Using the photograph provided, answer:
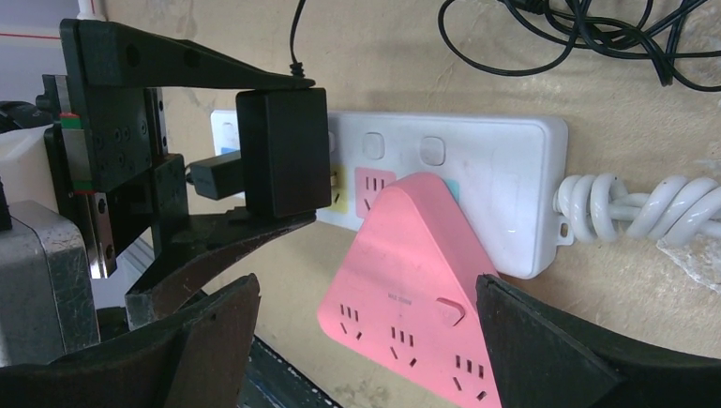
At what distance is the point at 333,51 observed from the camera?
29.5 cm

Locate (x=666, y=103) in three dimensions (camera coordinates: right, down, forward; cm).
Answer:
(13.0, -4.3, 16.8)

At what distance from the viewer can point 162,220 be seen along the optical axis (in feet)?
0.70

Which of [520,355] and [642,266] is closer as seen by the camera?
[520,355]

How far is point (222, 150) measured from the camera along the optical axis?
1.207ft

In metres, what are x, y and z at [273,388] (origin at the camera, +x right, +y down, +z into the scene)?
(-0.101, 0.214, 0.471)

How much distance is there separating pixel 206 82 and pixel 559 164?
0.549ft

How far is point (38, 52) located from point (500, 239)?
712 millimetres

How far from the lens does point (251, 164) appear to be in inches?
9.24

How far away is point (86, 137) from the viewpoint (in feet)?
0.48

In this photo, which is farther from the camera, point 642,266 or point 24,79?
point 24,79

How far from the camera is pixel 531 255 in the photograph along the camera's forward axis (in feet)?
0.63

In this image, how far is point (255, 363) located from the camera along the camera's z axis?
0.49 metres

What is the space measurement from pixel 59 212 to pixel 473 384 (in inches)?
7.63

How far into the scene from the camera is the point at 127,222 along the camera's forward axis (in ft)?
0.66

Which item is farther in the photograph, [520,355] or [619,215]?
[619,215]

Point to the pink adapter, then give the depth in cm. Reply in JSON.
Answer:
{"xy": [409, 249], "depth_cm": 20.5}

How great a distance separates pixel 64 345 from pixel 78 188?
0.06 metres
